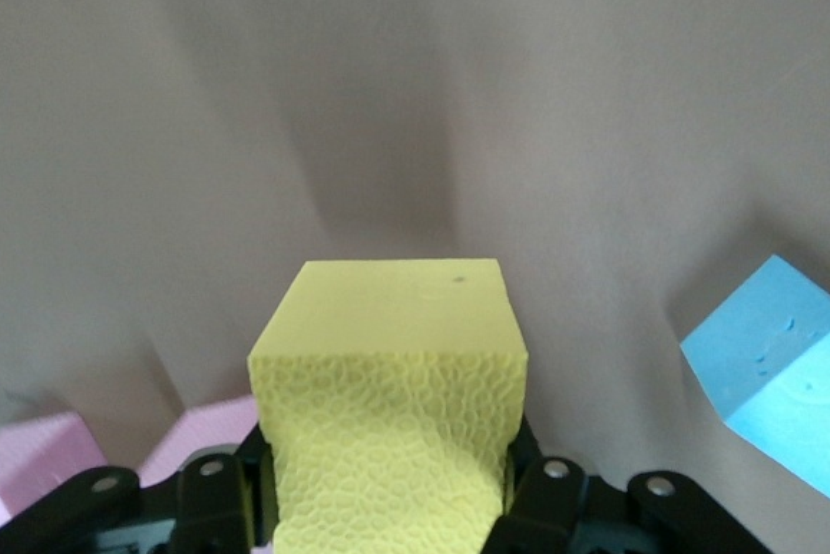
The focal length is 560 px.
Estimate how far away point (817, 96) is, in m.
0.23
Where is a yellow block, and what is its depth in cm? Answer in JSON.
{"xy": [389, 365], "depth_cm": 12.0}
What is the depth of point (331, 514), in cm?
13.0
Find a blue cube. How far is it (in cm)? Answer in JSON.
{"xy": [790, 368], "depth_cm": 20.3}
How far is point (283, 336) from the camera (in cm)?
12.8
